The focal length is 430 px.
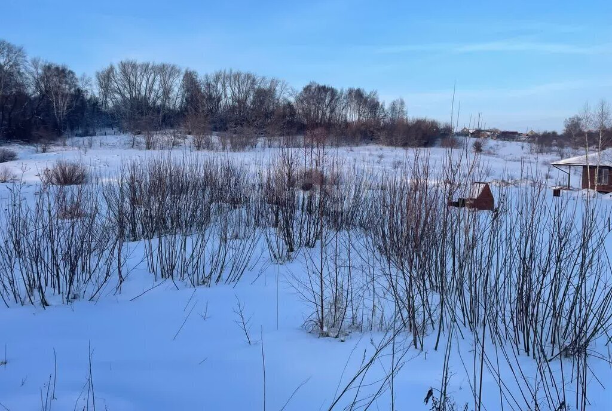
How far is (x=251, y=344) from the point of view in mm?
3484

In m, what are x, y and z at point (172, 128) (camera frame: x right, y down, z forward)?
(-11.86, -6.87, 38.09)

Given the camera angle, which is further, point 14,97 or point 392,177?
point 14,97

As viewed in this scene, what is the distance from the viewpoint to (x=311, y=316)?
4008 millimetres

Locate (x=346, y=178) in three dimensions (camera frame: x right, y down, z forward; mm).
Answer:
(789, -524, 8266)

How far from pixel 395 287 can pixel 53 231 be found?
11.5 feet

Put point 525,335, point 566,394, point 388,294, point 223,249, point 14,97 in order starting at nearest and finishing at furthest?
1. point 566,394
2. point 525,335
3. point 388,294
4. point 223,249
5. point 14,97

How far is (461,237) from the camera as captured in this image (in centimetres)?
463

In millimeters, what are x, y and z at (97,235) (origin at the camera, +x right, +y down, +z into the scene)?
(-2470, 351, 5090)

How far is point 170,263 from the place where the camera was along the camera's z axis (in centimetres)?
491

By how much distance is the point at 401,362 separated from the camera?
322 centimetres

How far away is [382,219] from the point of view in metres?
5.80

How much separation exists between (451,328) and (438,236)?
62.9 inches

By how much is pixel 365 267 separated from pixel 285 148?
11.2ft

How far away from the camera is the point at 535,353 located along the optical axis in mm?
3398

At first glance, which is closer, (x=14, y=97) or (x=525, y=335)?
(x=525, y=335)

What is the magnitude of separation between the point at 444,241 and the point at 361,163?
685 inches

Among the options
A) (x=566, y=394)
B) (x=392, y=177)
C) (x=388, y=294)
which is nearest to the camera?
(x=566, y=394)

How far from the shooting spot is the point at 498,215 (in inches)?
152

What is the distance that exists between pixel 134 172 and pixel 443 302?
18.7ft

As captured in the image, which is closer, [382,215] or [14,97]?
[382,215]

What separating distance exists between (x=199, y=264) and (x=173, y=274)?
319 mm

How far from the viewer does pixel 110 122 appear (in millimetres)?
39875
